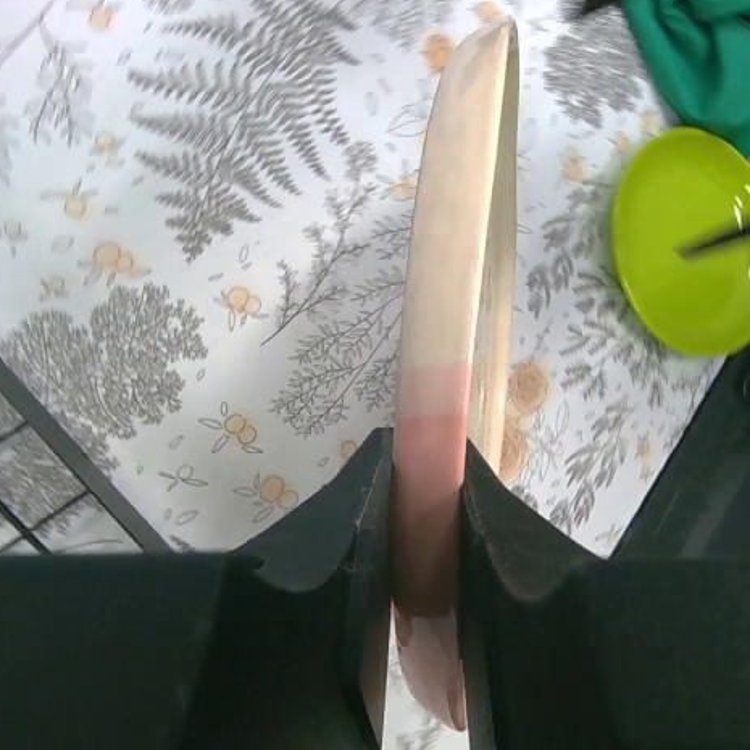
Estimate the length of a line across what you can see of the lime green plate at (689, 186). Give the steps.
True size ≈ 14.9 cm
Edge pixels: (669, 131), (719, 353)
Size in the image = √((719 − 669)² + (353 − 131)²) = 228 px
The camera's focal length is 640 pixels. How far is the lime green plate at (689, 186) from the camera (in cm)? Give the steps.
Distance = focal length × true size ÷ size in the image = 640 × 14.9 ÷ 228 = 41.8 cm
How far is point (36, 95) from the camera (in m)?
0.274
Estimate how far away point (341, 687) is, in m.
0.062
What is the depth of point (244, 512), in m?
0.304
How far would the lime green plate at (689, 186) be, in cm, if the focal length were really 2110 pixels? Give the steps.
Distance = focal length × true size ÷ size in the image = 2110 × 14.9 ÷ 228 = 137.9 cm
